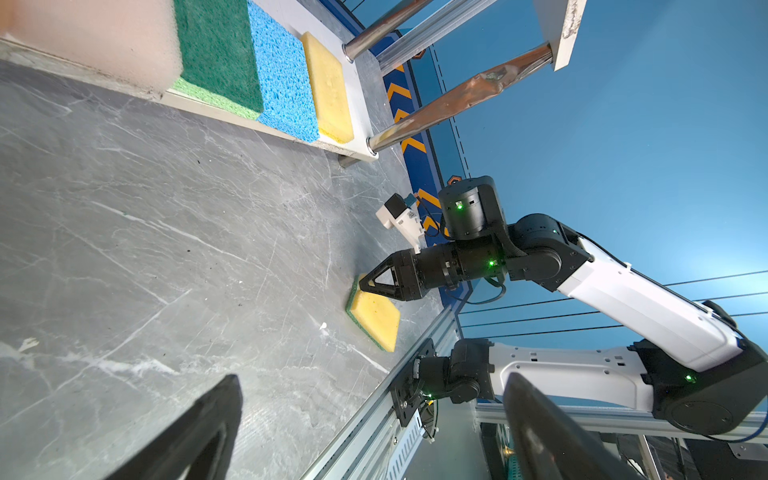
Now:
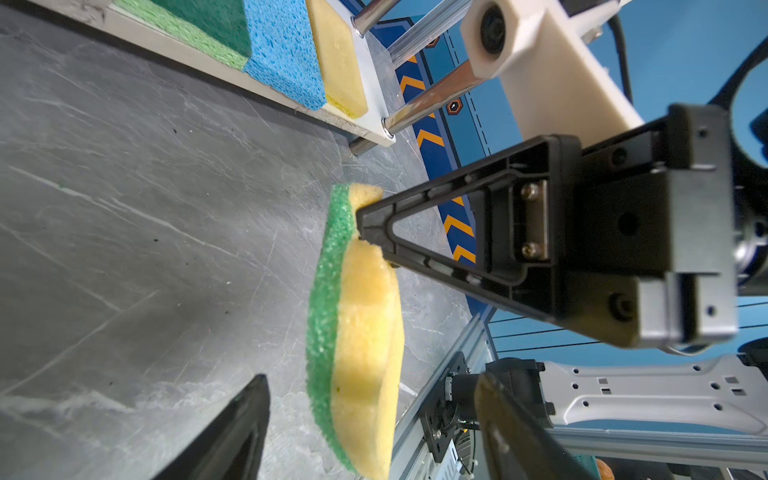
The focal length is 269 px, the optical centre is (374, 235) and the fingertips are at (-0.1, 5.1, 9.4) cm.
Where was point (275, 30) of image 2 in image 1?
[280, 83]
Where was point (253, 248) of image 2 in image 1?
[258, 253]
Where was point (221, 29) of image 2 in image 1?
[242, 96]
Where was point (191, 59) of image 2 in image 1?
[217, 115]
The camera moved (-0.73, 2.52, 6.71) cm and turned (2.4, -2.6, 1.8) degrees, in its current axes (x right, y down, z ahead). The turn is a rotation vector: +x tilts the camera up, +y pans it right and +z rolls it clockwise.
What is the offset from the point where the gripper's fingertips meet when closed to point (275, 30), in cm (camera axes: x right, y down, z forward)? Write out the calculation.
In image 1: (280, 83)
Lens distortion: small
Without the rotation = (280, 83) rotated by (-2.4, 2.6, -1.8) degrees = (291, 102)
Shift in y = 102 - 30 = 72 px
Pixels from centre = 102 - 235 = -133 px
Depth = (focal length * move down - pixels from centre * move ahead) / shift = (269 * 2.52 - (-133) * 6.71) / 72 = (677.88 - (-892.43)) / 72 = 1570.31 / 72 = 21.8 cm
Right of the camera: about -8.0 cm
Down from the camera: about -15.5 cm
Offset = (right, down, depth) - fingertips = (-8.0, -15.5, 21.8) - (-0.1, 5.1, 9.4) = (-7.9, -20.6, 12.4) cm
Would the fingertips close on that exact spot? no
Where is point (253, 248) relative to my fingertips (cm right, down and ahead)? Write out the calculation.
In image 1: (258, 253)
Lens distortion: small
Without the rotation = (258, 253) rotated by (-2.4, 2.6, -1.8) degrees = (273, 267)
Shift in x = 273 - 253 = 20 px
Pixels from centre = 273 - 374 = -101 px
Depth = (focal length * move right - pixels from centre * move ahead) / shift = (269 * (-0.73) - (-101) * 6.71) / 20 = (-196.37 - (-677.71)) / 20 = 481.34 / 20 = 24.1 cm
Right of the camera = (x - centre x) * depth / focal length = (253 - 374) * 24.1 / 269 = -10.8 cm
Down from the camera = (y - centre y) * depth / focal length = (248 - 235) * 24.1 / 269 = 1.2 cm
Offset = (right, down, depth) - fingertips = (-10.8, 1.2, 24.1) - (-0.1, 5.1, 9.4) = (-10.7, -3.9, 14.7) cm
Would the fingertips close on that exact spot? no
